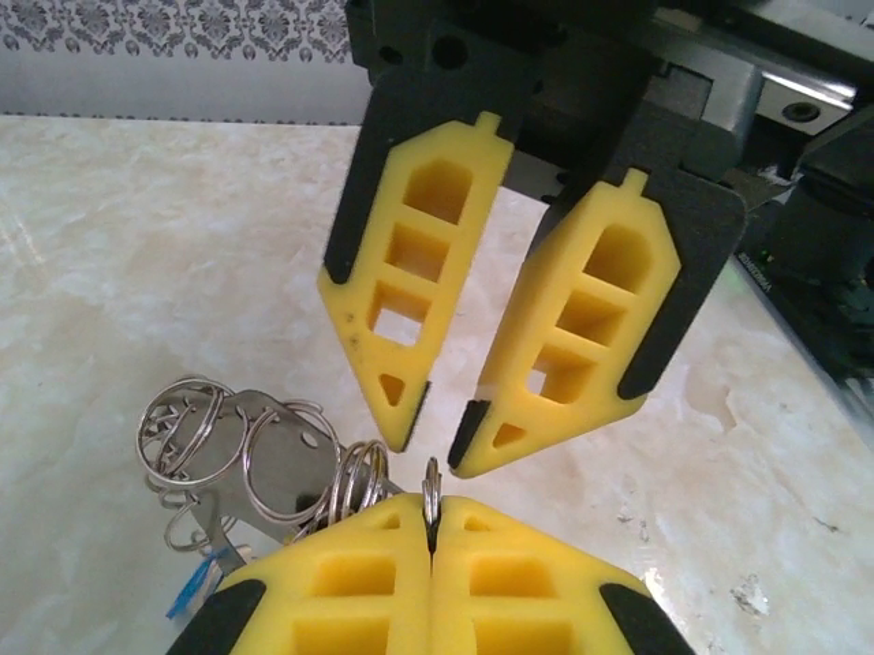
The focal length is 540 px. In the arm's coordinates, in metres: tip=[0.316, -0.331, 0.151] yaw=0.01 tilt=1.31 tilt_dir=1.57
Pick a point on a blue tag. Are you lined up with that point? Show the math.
Blue tag: pixel (193, 591)
Spot straight below the gripper: below the picture
Offset right in the picture ≈ -0.088 m
Offset up in the picture ≈ 0.043 m
Picture right, in the arm's axes = (cos(yaw), sin(yaw)) = (cos(0.01), sin(0.01)) = (1.000, 0.010)
Picture up, in the arm's axes = (-sin(yaw), cos(yaw)) = (-0.010, 1.000)
Move = offset right × picture right + offset up × picture up = -0.088 × (1.000, 0.010) + 0.043 × (-0.010, 1.000) = (-0.088, 0.042) m
New position = tip + move = (0.316, -0.331) + (-0.088, 0.042) = (0.228, -0.289) m
Distance to move = √((-0.088)² + 0.042²) = 0.098 m
Lined up (within 0.02 m)? 0.098 ≥ 0.02, so no
